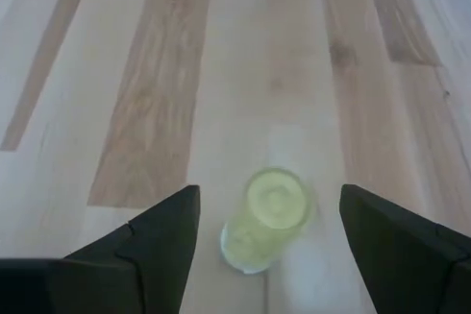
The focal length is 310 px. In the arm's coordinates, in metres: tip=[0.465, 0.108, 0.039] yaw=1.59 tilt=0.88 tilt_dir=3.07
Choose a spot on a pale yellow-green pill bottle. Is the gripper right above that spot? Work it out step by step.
Pale yellow-green pill bottle: pixel (266, 223)
Where the gripper would land: (271, 195)
Offset right in the picture ≈ -0.003 m
Offset up in the picture ≈ -0.012 m
Picture right, in the arm's axes = (cos(yaw), sin(yaw)) = (cos(1.59), sin(1.59)) = (-0.019, 1.000)
Picture up, in the arm's axes = (-sin(yaw), cos(yaw)) = (-1.000, -0.019)
Move = offset right × picture right + offset up × picture up = -0.003 × (-0.019, 1.000) + (-0.012) × (-1.000, -0.019) = (0.012, -0.003) m
New position = tip + move = (0.465, 0.108) + (0.012, -0.003) = (0.477, 0.105) m
Length of the move = √(0.012² + (-0.003)²) = 0.012 m
Lined up (within 0.02 m)? 0.012 < 0.02, so yes
